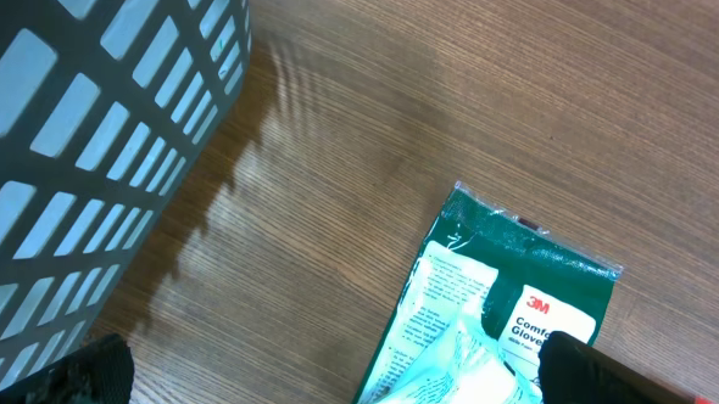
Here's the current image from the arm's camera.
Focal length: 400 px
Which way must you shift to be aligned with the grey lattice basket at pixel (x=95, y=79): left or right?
left
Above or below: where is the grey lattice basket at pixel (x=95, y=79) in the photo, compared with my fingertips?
above
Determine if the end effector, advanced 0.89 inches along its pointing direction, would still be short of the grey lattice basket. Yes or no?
yes
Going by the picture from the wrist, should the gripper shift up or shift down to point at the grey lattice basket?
up
